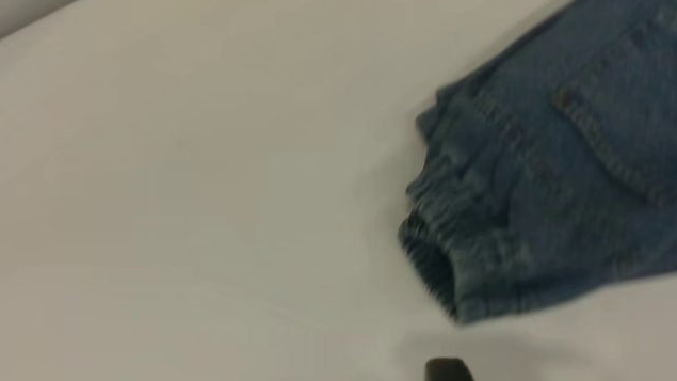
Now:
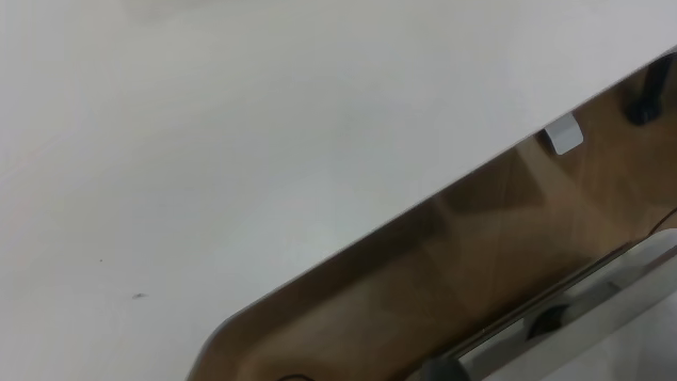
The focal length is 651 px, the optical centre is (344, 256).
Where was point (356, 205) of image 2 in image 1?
out of view
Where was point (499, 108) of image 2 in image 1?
out of view
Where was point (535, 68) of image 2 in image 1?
out of view
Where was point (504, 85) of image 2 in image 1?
out of view
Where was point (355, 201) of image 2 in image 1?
out of view
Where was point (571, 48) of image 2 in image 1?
out of view
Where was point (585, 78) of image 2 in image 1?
out of view
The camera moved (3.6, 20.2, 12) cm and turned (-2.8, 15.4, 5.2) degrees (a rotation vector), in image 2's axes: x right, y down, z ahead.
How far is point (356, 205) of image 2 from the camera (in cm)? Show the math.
In image 1: out of view, so can't triangulate
Depth by eye ≈ 37.8 cm
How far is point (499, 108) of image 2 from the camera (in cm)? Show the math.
In image 1: out of view, so can't triangulate
Depth by eye ≈ 40.2 cm
